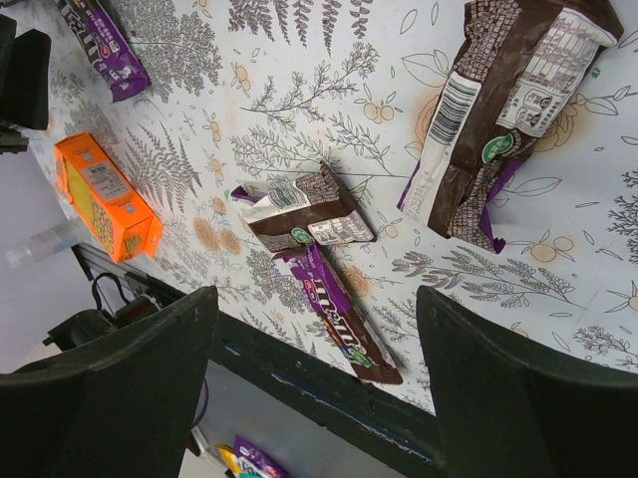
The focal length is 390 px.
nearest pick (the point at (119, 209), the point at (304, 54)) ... the point at (304, 54)
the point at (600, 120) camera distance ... 15.9 cm
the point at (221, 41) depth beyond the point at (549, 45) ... 12.8 cm
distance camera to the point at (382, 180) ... 24.1 cm
